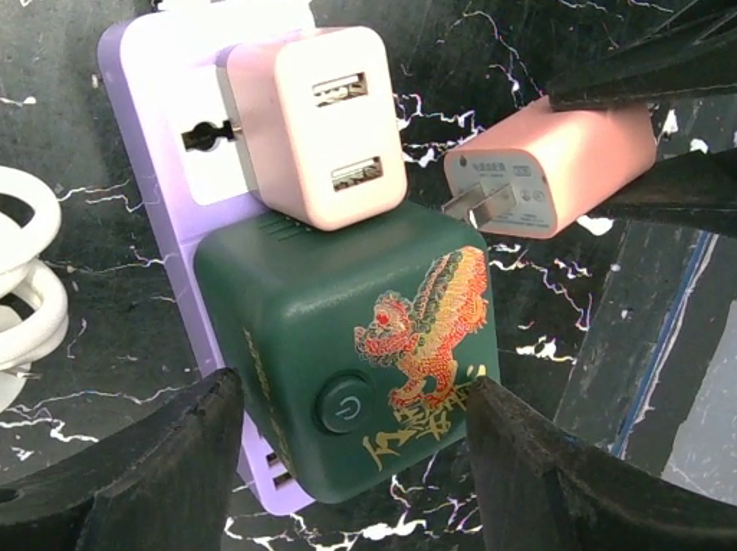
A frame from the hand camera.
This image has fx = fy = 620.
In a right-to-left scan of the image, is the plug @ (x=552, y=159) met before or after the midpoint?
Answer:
before
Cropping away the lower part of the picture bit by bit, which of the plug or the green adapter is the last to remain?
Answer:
the plug
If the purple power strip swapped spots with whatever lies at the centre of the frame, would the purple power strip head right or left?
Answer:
right
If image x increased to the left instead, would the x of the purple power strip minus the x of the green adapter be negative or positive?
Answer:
positive
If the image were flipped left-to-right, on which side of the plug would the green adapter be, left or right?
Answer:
right
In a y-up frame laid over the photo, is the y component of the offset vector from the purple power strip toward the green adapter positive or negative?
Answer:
negative
